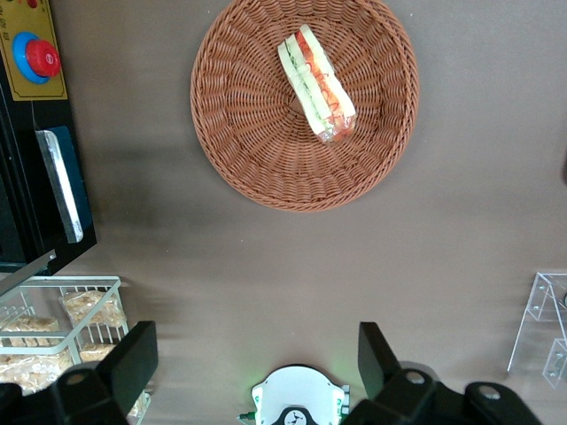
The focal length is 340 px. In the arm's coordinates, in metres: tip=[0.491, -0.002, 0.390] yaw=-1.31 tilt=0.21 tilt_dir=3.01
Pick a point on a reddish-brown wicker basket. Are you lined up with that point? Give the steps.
Reddish-brown wicker basket: pixel (257, 137)
Where the gripper would land: (296, 162)
Offset right in the image ≈ -0.057 m
Offset up in the image ≈ 0.038 m
Image right, in the arm's axes = (cos(yaw), sin(yaw)) = (cos(-1.31), sin(-1.31)) = (0.258, -0.966)
Image up, in the arm's axes = (-sin(yaw), cos(yaw)) = (0.966, 0.258)
Move = offset right * image right + offset up * image up = -0.057 * (0.258, -0.966) + 0.038 * (0.966, 0.258) = (0.022, 0.065) m
Goal = tip + move = (0.491, -0.002) + (0.022, 0.065) = (0.513, 0.063) m
Distance to move = sqrt(0.022^2 + 0.065^2) = 0.069 m
Lined up (within 0.02 m)? 0.069 >= 0.02, so no
